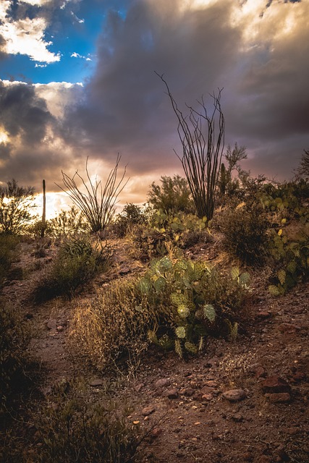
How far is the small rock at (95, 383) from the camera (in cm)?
273.7
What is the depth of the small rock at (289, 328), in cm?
297.7
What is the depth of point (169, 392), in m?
2.42
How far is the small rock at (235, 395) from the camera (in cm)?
218.9
